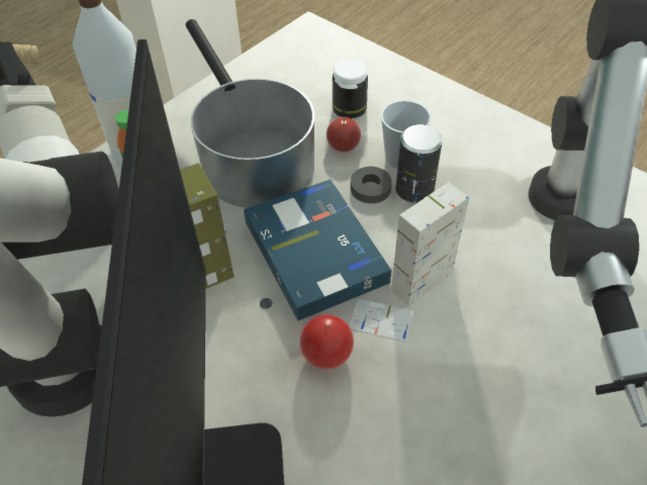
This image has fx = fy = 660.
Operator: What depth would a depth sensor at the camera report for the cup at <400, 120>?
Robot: 115.8 centimetres
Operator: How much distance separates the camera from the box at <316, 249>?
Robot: 100.8 centimetres
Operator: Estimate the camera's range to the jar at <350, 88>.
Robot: 118.6 centimetres
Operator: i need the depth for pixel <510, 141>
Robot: 120.3 centimetres
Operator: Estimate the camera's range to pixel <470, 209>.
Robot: 110.0 centimetres
